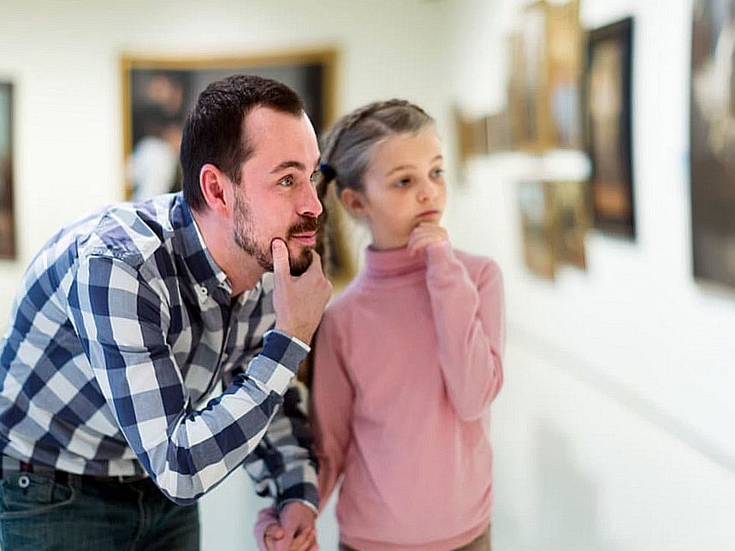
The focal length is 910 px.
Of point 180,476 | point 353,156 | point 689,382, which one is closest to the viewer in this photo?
point 180,476

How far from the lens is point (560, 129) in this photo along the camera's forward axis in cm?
169

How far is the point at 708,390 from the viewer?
4.89 feet

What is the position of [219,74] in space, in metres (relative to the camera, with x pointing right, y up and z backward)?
(-0.27, 0.36, -1.64)

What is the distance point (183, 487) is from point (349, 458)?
297 millimetres

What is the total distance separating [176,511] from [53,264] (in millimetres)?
396

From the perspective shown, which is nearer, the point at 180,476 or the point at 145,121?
the point at 180,476

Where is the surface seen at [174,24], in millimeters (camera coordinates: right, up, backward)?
(-347, 451, -1632)

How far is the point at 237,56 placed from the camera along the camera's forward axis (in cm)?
163

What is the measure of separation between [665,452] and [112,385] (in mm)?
994

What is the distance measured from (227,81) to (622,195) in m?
0.84

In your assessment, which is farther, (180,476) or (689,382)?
(689,382)

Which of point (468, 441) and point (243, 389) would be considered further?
point (468, 441)

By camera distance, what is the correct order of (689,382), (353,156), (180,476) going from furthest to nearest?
(689,382) > (353,156) > (180,476)

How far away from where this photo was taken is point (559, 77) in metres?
1.69

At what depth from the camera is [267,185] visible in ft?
3.43

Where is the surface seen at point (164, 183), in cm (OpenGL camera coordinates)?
(-37, 17, -167)

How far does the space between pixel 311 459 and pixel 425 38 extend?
890mm

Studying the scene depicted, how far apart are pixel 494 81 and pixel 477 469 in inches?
32.1

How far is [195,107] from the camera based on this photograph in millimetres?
1076

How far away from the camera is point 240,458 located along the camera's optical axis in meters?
1.00

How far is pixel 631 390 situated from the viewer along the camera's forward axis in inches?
63.5

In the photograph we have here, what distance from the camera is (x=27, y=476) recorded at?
1.16 meters
